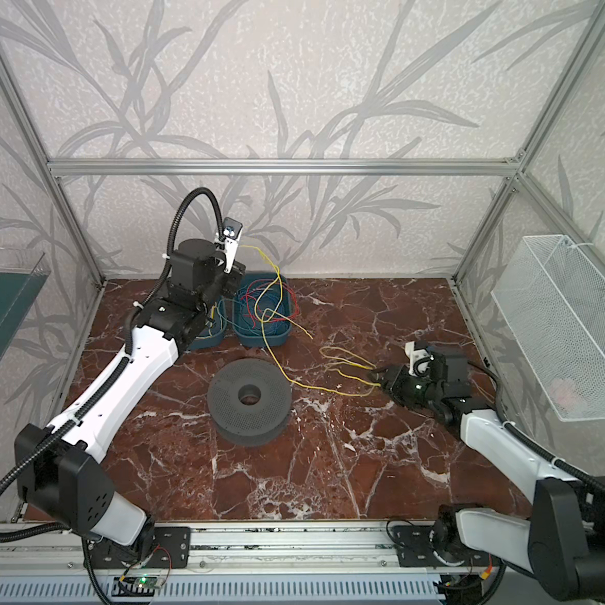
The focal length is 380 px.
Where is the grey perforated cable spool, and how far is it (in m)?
(249, 399), 0.959 m
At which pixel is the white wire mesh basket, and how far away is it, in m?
(600, 361), 0.622 m
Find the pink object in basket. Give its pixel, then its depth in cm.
(570, 399), 73.1 cm
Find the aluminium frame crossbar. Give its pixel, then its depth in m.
(60, 167), 0.953 m
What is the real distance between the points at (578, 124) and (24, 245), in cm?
128.2
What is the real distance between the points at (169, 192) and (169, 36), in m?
0.365
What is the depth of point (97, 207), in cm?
107.8
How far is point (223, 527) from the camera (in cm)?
78.8
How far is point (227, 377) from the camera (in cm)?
93.2
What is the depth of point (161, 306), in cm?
56.6
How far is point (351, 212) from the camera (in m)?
1.105
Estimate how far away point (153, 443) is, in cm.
89.3
